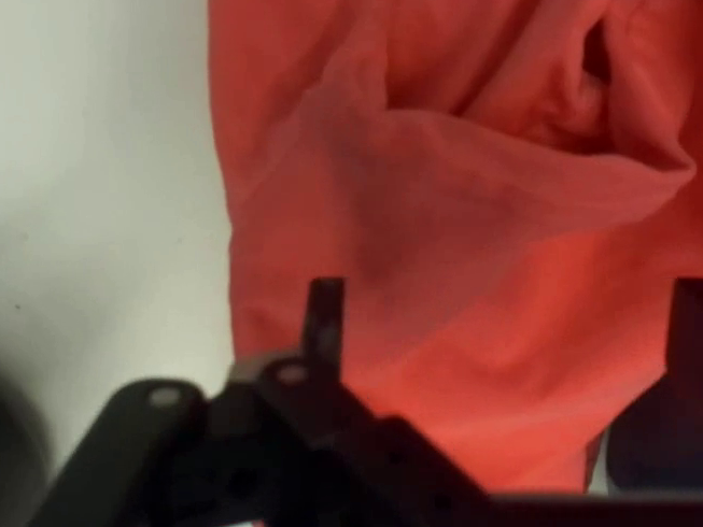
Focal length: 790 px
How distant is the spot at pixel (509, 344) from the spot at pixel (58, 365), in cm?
approximately 17cm

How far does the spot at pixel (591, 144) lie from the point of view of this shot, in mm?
approximately 186mm

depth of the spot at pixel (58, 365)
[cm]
approximately 28cm

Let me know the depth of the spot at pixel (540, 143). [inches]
approximately 7in

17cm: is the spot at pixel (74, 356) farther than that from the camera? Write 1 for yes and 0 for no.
1

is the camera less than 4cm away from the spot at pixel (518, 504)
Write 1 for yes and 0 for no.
0

